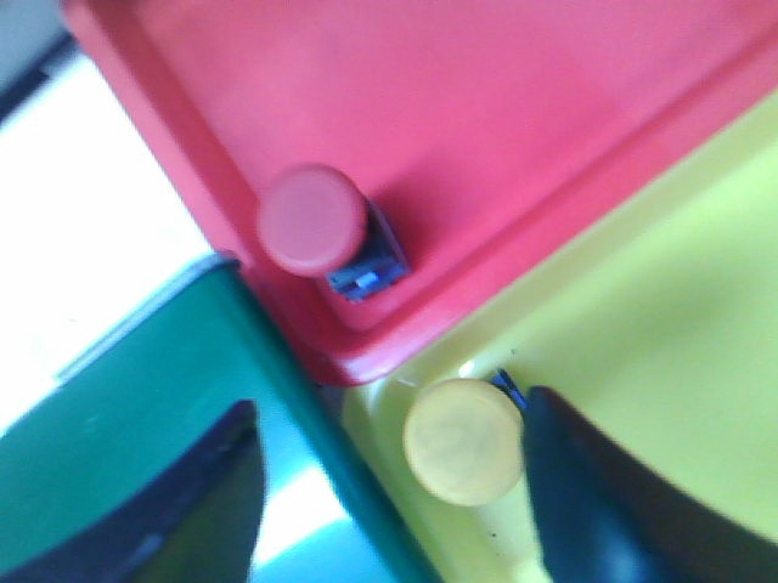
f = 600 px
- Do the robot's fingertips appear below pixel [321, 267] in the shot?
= Yep
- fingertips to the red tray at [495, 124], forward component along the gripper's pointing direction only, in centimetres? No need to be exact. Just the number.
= 18
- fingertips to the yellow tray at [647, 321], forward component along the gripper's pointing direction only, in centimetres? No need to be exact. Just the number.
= 13
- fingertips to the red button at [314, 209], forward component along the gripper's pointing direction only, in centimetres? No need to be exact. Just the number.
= 10
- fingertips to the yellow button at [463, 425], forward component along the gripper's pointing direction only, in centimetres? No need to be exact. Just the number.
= 6
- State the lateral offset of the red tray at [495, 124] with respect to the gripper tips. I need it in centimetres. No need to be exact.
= right: 4
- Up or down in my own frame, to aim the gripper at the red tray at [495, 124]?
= up
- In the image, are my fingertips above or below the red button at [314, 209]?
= Below
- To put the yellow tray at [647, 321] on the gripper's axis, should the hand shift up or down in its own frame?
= down
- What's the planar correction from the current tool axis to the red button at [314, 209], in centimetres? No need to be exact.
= left: 3 / up: 2
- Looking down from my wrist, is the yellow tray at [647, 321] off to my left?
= Nope
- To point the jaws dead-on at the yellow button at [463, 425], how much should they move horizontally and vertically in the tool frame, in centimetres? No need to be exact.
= right: 2 / down: 4
